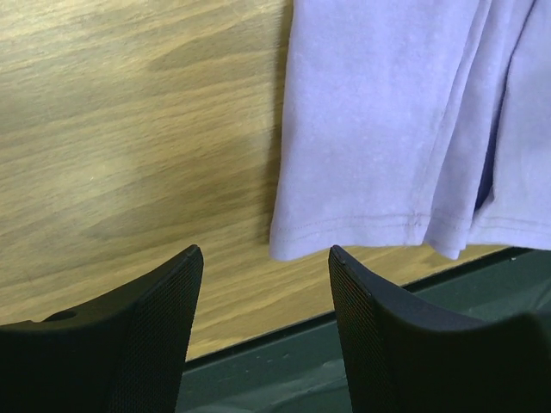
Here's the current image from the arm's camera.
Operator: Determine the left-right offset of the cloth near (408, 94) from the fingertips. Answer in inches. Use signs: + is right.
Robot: +3.0
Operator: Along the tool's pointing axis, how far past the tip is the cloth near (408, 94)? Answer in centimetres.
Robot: 8.2
